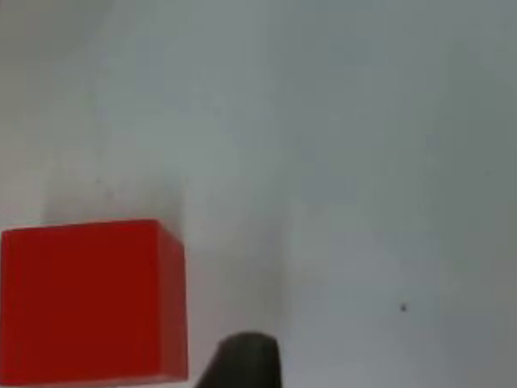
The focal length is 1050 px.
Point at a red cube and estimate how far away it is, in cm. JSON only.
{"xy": [93, 316], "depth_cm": 31.8}
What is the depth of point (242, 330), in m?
0.364
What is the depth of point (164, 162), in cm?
38.4
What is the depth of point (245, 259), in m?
0.371
